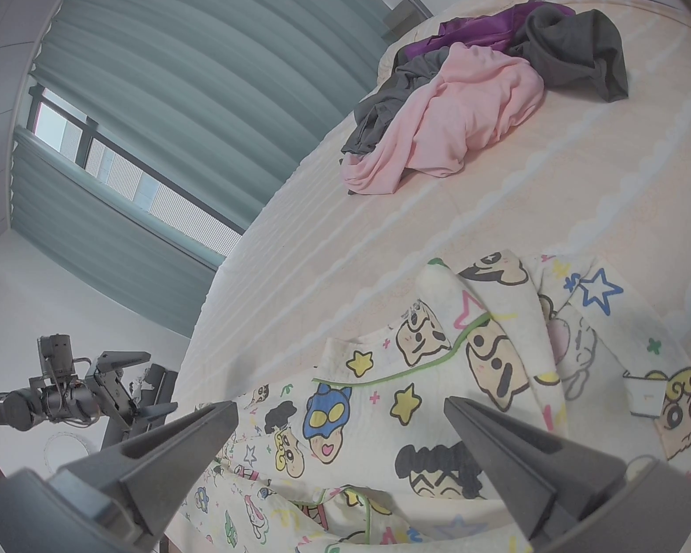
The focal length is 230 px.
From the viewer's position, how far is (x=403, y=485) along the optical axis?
9.0 cm

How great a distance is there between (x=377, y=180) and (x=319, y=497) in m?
0.344

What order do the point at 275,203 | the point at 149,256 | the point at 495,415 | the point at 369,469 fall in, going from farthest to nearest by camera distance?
the point at 149,256, the point at 275,203, the point at 369,469, the point at 495,415

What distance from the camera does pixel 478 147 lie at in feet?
0.655

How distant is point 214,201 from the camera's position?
4.903ft

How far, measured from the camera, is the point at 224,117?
1.168 meters

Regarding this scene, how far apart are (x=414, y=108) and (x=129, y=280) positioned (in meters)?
2.621

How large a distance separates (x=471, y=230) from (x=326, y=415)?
0.600 ft

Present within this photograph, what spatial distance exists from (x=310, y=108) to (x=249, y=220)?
90.4 centimetres

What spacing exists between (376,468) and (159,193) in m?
2.102

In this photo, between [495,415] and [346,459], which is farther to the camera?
[346,459]

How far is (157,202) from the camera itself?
56.09 inches

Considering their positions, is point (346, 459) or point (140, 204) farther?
point (140, 204)

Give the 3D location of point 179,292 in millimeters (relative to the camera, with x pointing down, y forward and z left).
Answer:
(136, 1865, 1598)

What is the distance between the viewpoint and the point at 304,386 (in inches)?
8.06

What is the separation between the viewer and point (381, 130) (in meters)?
0.323

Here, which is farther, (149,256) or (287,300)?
(149,256)

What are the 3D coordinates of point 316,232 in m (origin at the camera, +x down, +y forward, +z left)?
(-0.078, 0.398, 0.050)

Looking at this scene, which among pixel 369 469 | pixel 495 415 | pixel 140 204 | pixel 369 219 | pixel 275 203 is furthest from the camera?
pixel 140 204

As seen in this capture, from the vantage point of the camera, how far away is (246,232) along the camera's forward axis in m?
1.237

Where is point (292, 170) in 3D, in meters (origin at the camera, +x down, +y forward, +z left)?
(-0.723, 1.450, 0.352)

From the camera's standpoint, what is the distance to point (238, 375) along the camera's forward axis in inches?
13.15

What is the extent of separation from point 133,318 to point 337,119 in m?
2.771
